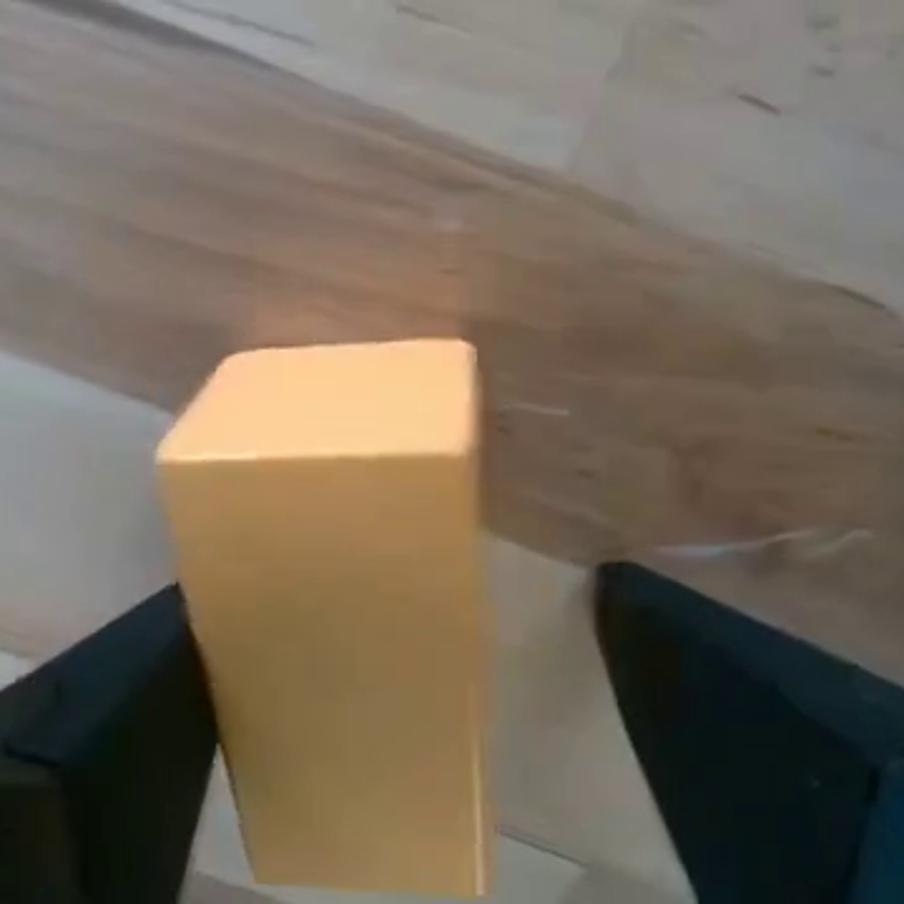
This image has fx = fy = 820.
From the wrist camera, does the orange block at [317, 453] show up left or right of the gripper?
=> left
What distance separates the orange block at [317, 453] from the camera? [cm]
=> 7.5
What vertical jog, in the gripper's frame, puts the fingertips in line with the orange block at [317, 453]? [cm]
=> up 2.9
